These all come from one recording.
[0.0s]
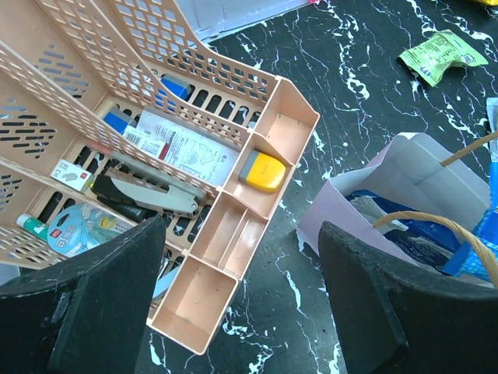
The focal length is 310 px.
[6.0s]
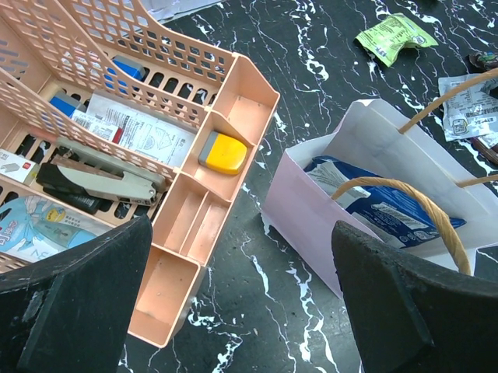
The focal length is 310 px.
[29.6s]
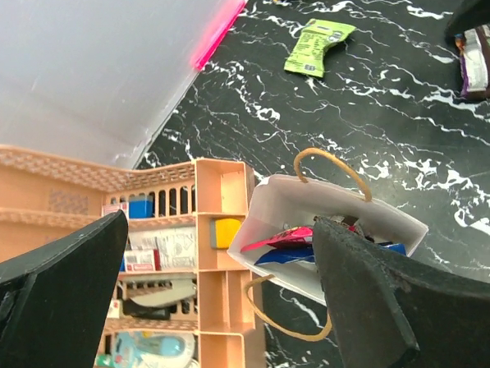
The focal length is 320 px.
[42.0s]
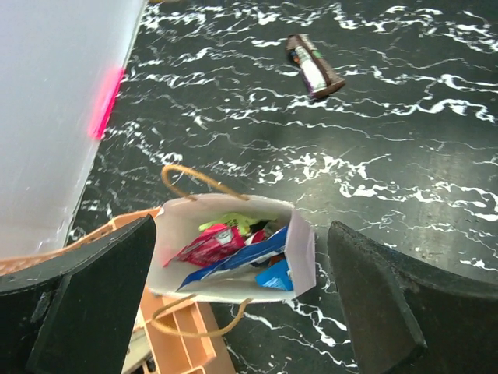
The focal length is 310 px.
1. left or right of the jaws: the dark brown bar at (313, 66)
To center on the dark brown bar at (313, 66), the arm must translate right.
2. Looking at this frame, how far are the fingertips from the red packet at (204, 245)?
The red packet at (204, 245) is located 0.198m from the end effector's fingertips.
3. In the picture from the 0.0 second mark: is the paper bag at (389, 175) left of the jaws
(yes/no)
No
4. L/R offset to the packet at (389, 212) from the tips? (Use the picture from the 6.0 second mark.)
Measured sideways from the fingers, the position of the packet at (389, 212) is 0.126m right.
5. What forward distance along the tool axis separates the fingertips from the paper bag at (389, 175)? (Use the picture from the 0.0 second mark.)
The approach depth from the fingertips to the paper bag at (389, 175) is about 0.106m.
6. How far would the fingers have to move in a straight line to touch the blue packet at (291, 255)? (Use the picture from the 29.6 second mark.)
The distance separating the blue packet at (291, 255) from the fingertips is 0.184m.
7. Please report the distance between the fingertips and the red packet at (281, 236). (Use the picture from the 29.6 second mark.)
Measured from the fingertips, the red packet at (281, 236) is 0.170m away.
